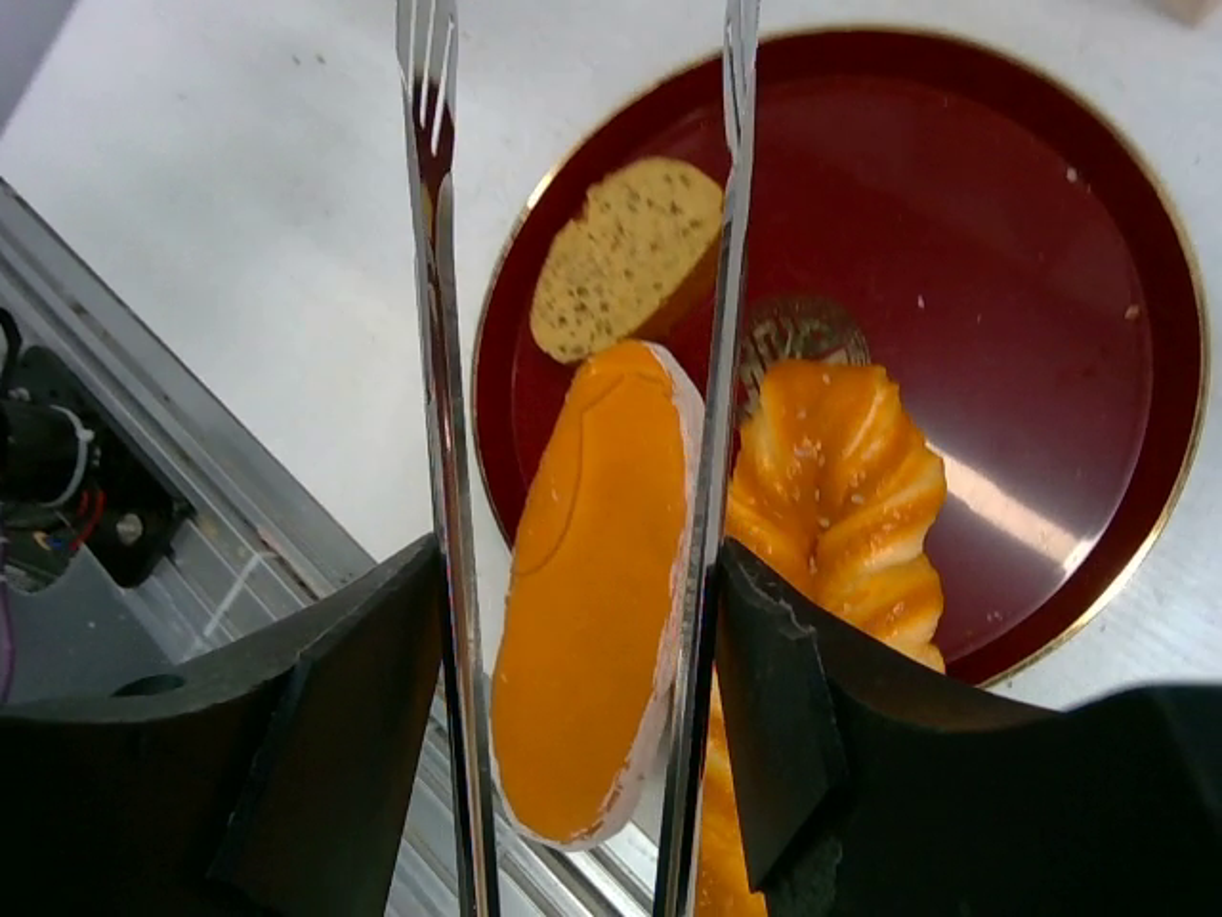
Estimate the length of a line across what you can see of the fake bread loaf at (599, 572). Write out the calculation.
Actual size ~ 20.2 cm
Opposite edges: (556, 844), (637, 343)
Apparent size = sqrt((637 - 556)**2 + (844 - 343)**2) = 508 px
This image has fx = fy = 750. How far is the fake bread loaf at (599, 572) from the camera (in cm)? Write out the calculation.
Distance = focal length * actual size / apparent size = 750 * 20.2 / 508 = 29.8 cm
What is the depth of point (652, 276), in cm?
34.2
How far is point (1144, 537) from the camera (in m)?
0.264
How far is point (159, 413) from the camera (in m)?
0.489
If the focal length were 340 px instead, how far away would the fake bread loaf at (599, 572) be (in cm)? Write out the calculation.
Distance = focal length * actual size / apparent size = 340 * 20.2 / 508 = 13.5 cm
